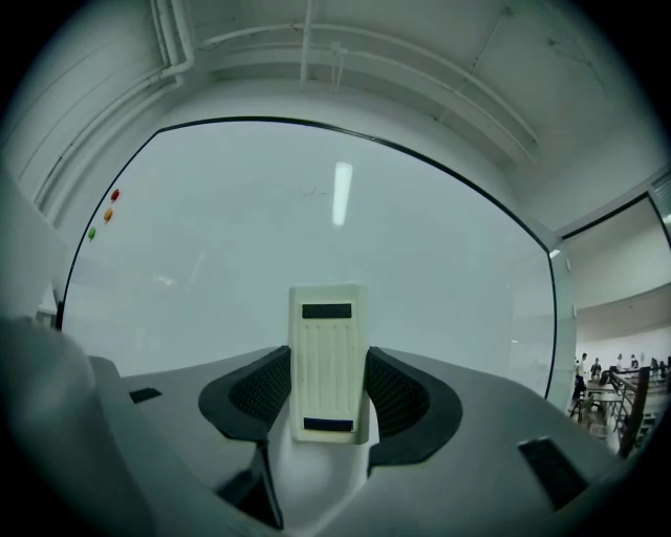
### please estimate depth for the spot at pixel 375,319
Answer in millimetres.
141 mm

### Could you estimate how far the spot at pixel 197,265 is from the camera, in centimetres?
13.9 cm

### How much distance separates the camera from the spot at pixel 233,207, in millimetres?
162 mm

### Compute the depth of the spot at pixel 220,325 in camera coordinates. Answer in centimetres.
12.5 cm

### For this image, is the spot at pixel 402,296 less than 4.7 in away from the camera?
No

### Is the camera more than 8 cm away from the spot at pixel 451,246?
Yes

